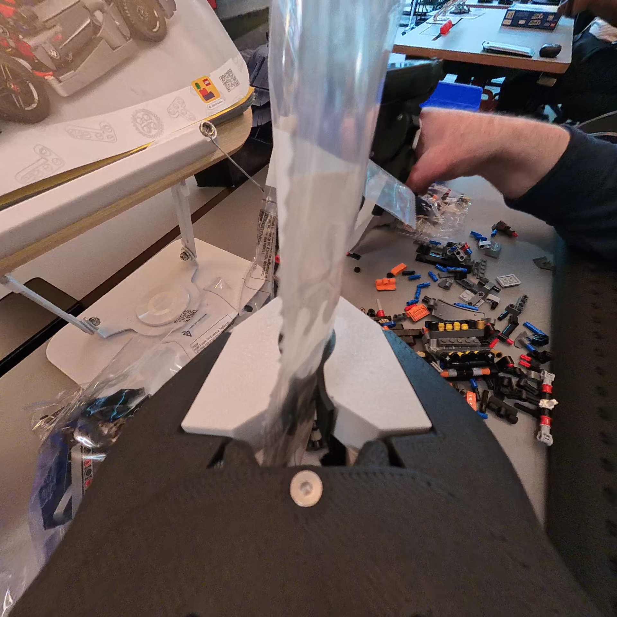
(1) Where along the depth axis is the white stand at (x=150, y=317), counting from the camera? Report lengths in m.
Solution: Approximately 0.303 m
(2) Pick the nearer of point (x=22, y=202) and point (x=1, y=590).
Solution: Point (x=22, y=202)
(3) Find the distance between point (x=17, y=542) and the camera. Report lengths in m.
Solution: Approximately 0.197 m
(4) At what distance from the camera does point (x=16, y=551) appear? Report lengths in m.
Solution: Approximately 0.194 m
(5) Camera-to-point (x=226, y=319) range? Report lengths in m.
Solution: Approximately 0.308 m
